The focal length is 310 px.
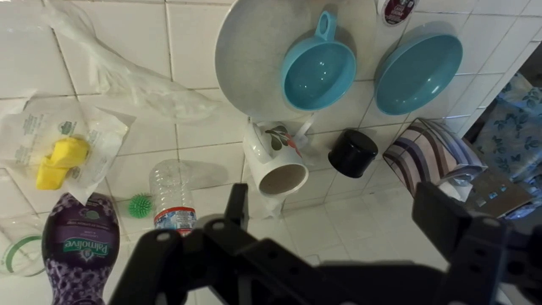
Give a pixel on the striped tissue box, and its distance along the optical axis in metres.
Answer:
[423, 157], 0.611 metres

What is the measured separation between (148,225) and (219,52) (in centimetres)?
39.5

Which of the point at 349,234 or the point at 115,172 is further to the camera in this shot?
the point at 349,234

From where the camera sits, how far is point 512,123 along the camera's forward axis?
154.0 centimetres

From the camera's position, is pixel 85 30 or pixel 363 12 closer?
pixel 85 30

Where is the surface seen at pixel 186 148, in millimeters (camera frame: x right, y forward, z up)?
(-138, 494, 10)

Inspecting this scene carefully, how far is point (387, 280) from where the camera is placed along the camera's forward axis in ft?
0.292

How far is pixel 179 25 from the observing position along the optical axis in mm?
358

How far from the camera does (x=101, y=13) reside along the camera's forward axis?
0.325 metres

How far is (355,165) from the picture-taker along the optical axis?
1.825 feet

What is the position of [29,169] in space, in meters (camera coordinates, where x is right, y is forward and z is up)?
(-0.343, 0.437, -0.020)

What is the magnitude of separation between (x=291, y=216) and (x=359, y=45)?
430 millimetres

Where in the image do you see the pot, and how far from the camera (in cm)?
(353, 153), 54.5 cm

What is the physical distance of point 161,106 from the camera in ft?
1.381

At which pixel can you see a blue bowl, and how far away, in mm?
(419, 73), 509 mm

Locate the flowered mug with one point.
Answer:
(277, 165)

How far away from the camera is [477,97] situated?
25.76 inches

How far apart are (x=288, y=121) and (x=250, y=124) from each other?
79 mm

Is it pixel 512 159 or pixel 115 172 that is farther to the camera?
pixel 512 159

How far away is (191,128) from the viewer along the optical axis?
46.6 cm

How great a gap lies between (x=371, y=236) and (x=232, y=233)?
2.280 feet
